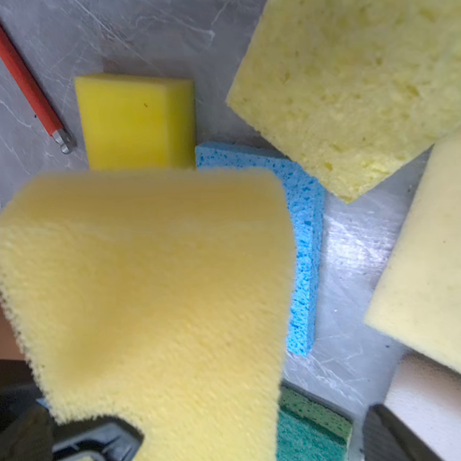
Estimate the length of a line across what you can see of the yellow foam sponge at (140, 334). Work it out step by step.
Physical span ≈ 6.8 cm
Endpoints: (17, 336), (285, 333)
Span in pixels = sqrt((285 - 17)^2 + (336 - 333)^2) = 268 px
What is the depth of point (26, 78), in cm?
30.4
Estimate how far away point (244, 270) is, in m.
0.079
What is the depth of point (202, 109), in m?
0.218
